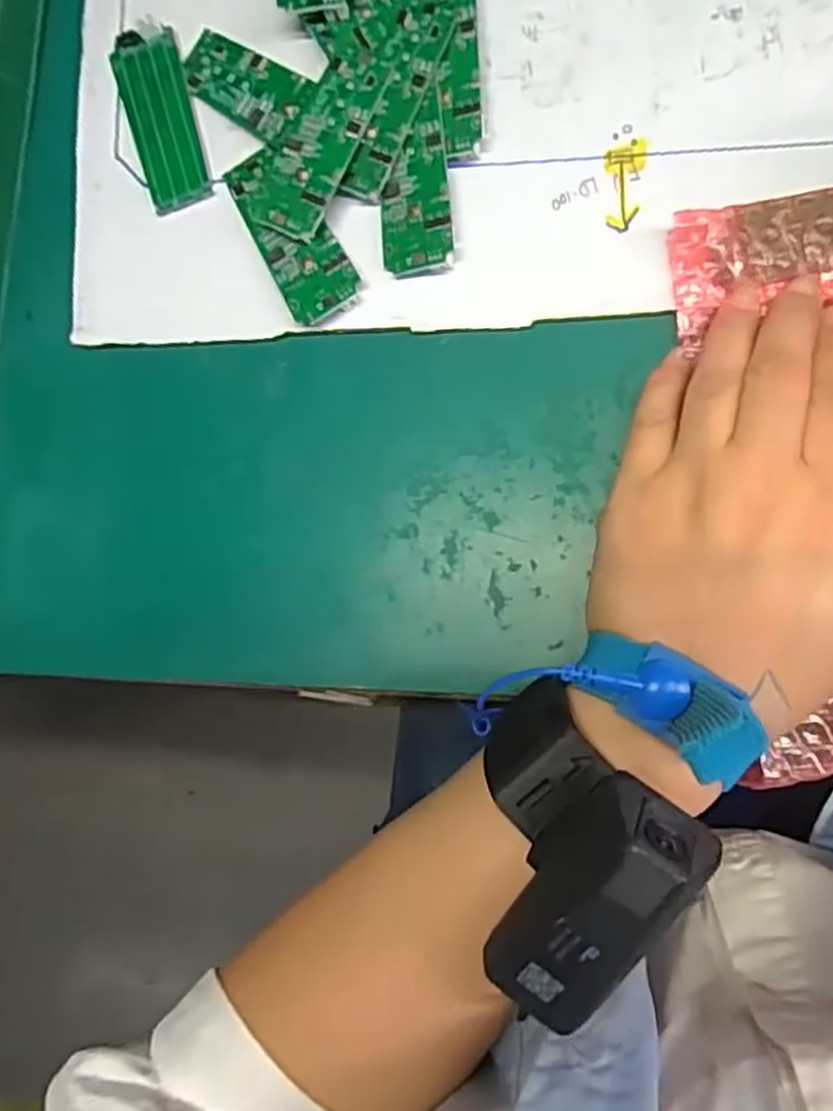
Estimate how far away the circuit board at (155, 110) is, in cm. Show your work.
Edge pixels: (137, 30), (181, 209)
Physical span: about 7.1 cm
Span in pixels = sqrt((181 - 137)^2 + (209 - 30)^2) = 184 px
Focal length: about 760 px
Distance from the camera = focal length * physical span / span in pixels = 760 * 7.1 / 184 = 29.3 cm
